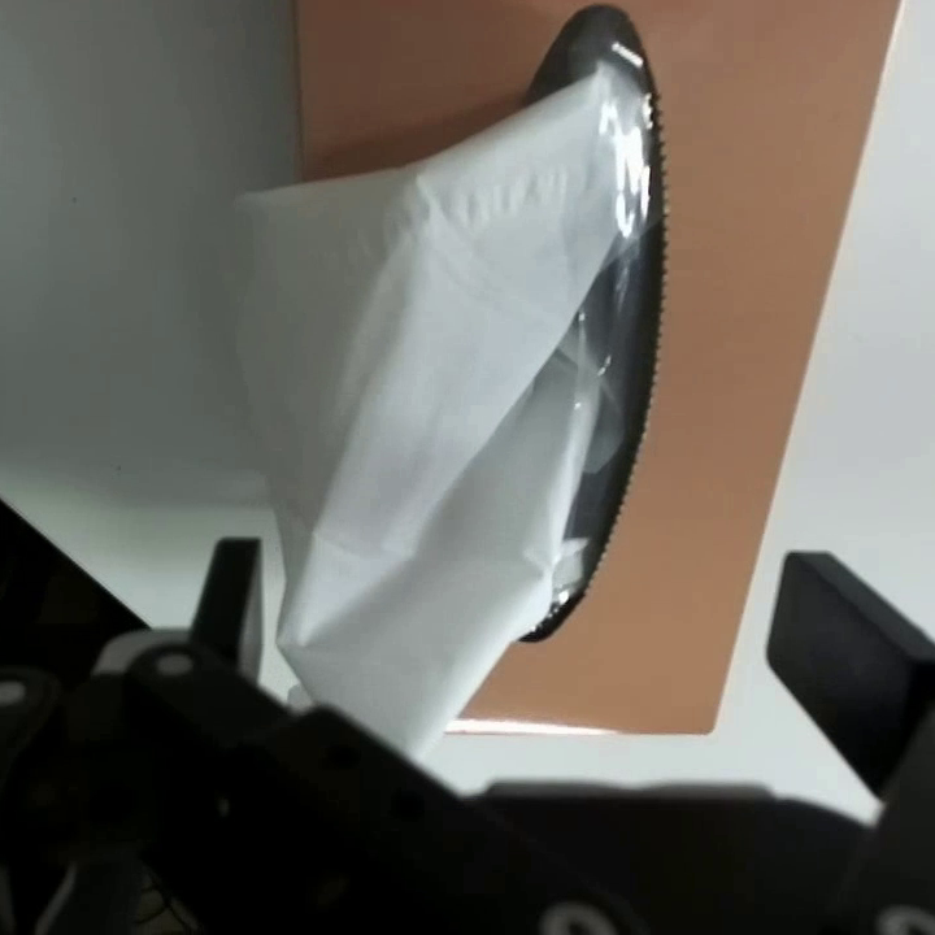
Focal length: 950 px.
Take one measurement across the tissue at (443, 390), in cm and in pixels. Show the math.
Real size: about 9.2 cm
Edge pixels: (253, 420), (655, 358)
Apparent size = sqrt((655 - 253)^2 + (420 - 358)^2) = 407 px
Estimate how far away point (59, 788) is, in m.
0.109
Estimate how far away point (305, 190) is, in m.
0.191
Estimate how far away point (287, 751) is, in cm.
9.2
